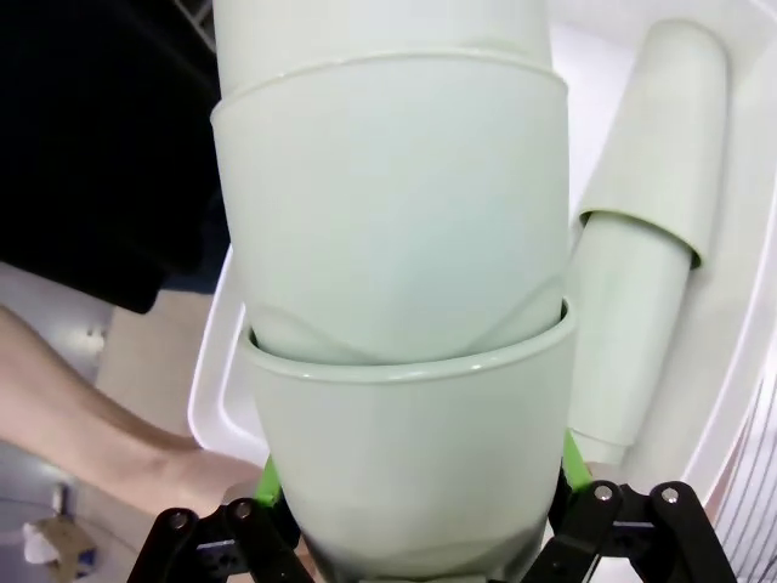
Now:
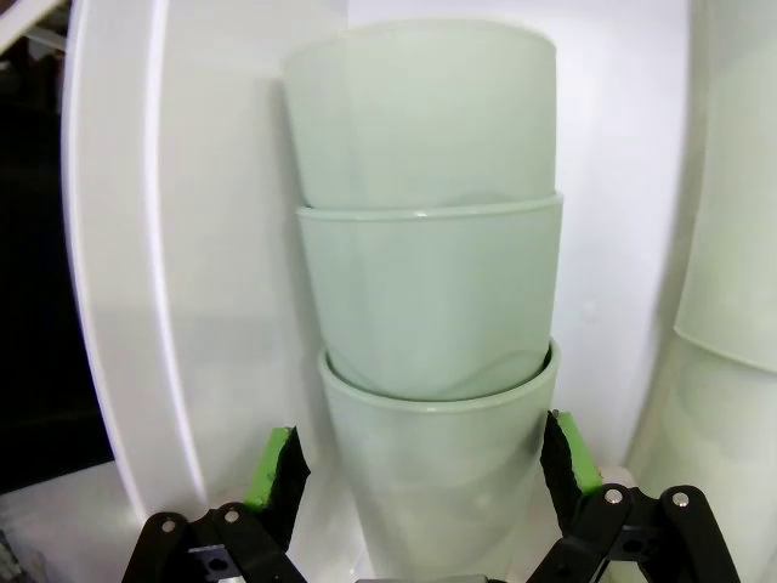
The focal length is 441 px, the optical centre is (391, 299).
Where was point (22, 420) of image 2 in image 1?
[69, 206]
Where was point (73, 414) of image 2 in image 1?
[105, 228]
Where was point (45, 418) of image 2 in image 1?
[85, 217]
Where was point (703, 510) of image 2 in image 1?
on the gripper
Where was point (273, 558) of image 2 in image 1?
on the gripper
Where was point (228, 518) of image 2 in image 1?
on the gripper
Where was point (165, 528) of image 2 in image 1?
on the gripper
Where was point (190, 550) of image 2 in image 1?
on the gripper
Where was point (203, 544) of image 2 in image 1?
on the gripper
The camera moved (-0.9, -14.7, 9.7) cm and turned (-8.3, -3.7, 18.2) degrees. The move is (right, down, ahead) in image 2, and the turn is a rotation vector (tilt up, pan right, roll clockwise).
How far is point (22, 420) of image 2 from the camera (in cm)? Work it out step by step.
Match in image 1: (69, 206)
Lens distortion: too large to triangulate
Depth by eye ≈ 27.2 cm
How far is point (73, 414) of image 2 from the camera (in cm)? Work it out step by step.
Match in image 1: (105, 228)
Lens distortion: too large to triangulate
Depth by eye ≈ 32.8 cm
